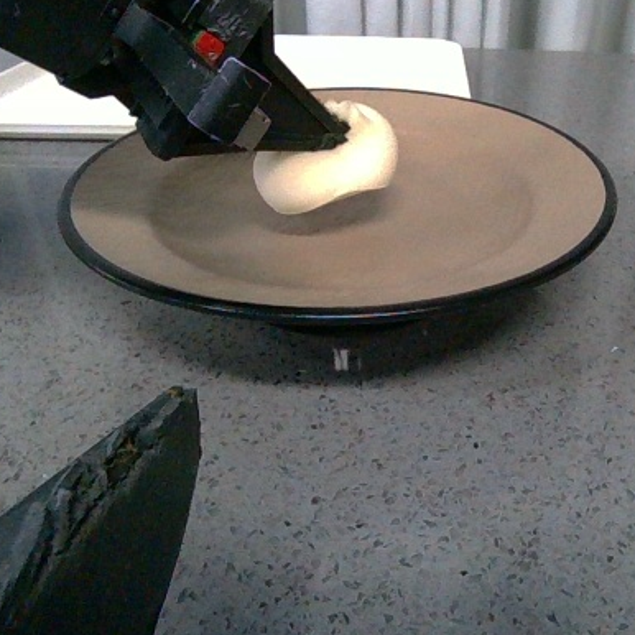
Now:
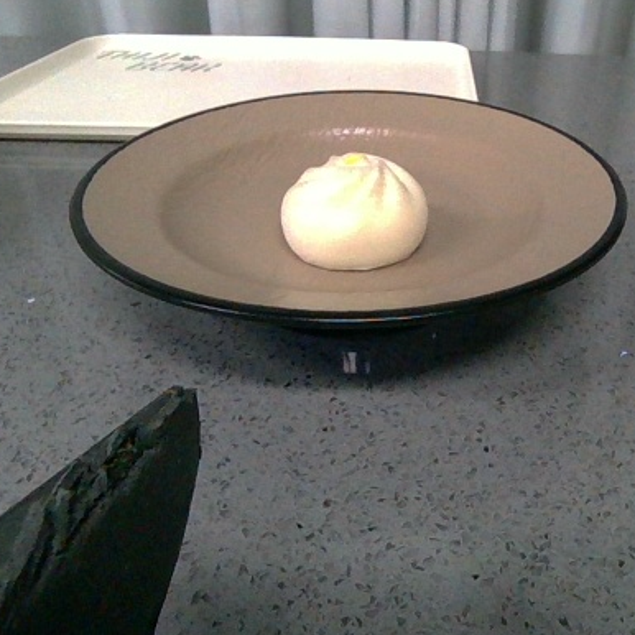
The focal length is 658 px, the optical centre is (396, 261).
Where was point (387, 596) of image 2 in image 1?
[374, 593]
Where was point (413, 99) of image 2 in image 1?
[405, 96]
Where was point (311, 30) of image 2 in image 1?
[305, 28]
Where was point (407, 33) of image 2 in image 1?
[400, 31]
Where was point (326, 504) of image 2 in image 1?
[314, 501]
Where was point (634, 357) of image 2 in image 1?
[624, 353]
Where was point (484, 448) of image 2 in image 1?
[473, 444]
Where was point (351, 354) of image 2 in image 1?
[342, 351]
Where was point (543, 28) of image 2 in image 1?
[537, 25]
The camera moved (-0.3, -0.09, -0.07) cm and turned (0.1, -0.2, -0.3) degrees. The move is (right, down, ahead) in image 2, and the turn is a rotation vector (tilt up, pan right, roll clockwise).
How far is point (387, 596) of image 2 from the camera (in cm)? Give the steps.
Same point in image 1: (374, 593)
Lens distortion: small
With the camera's turn undone = (374, 593) rotated by (-0.1, 0.2, 0.3) degrees = (375, 594)
Shift in x = 375 - 387 = -12 px
Pixels from centre = 375 - 396 = -21 px
Depth = (focal length * move right - pixels from centre * move ahead) / shift = (658 * (-0.3) - (-21) * (-0.07)) / (-12) = (-197.4 - 1.47) / (-12) = -198.87 / (-12) = 16.6 cm
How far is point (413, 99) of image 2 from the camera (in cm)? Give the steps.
Same point in image 1: (405, 96)
Lens distortion: small
With the camera's turn undone = (405, 96) rotated by (-0.1, 0.2, 0.3) degrees = (408, 97)
Shift in x = 408 - 413 = -5 px, too small to triangulate
Estimated depth ≈ 35.8 cm
